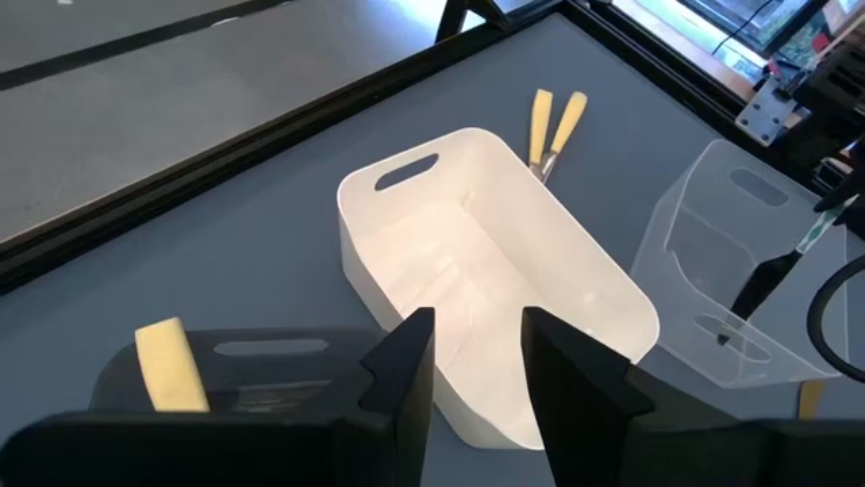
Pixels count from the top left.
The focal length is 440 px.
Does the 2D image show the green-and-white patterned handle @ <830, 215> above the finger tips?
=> yes
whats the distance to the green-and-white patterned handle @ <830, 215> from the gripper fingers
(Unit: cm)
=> about 38.4cm
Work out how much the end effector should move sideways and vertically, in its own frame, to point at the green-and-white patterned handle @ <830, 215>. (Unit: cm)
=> right: 30.1cm, then down: 3.7cm
